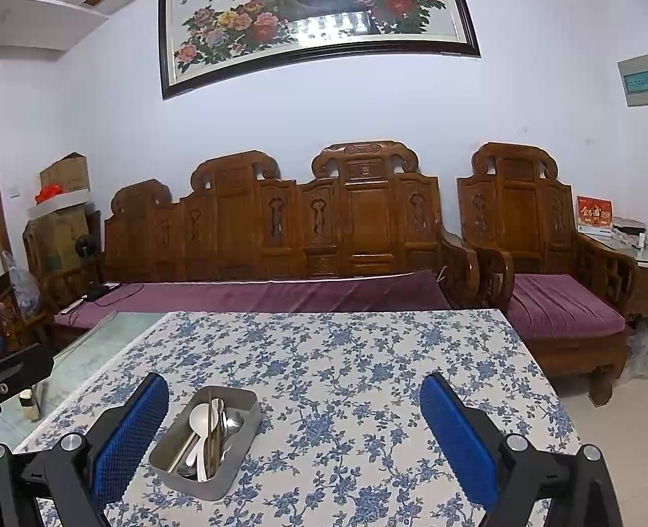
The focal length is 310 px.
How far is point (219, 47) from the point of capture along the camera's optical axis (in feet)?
4.553

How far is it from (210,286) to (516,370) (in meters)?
1.400

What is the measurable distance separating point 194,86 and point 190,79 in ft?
0.192

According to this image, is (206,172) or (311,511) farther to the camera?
(206,172)

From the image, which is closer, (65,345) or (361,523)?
(361,523)

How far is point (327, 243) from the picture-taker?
151.4 centimetres

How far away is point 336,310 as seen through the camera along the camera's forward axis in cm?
112.2

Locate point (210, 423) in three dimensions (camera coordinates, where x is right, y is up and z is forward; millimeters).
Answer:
(-186, -265, 441)

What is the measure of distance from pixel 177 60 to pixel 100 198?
1.125m

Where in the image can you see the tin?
(206,475)

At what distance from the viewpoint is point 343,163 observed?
1473 mm

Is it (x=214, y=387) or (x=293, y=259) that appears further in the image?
(x=293, y=259)

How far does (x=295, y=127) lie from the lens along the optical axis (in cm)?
148.2

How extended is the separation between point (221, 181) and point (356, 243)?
2.624ft

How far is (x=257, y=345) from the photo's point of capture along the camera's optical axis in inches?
29.41

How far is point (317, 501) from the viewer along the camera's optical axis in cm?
33.0

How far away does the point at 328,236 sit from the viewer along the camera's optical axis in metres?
1.514

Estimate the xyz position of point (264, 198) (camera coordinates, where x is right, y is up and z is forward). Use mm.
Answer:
(-303, 339, 1565)
